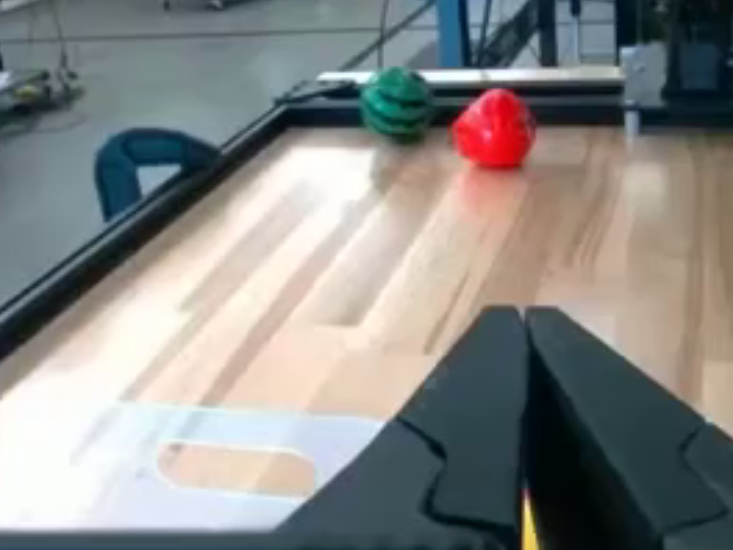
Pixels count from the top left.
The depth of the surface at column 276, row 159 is 76.1 cm.
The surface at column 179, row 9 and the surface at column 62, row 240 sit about 311.8 cm from each other.
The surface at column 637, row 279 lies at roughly 49.5 cm from the camera.
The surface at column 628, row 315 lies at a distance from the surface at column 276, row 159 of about 38.5 cm.
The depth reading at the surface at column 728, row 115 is 68.3 cm.
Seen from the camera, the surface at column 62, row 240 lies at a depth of 301.7 cm.
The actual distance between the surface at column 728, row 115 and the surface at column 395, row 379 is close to 40.6 cm.
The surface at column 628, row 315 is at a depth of 46.2 cm.
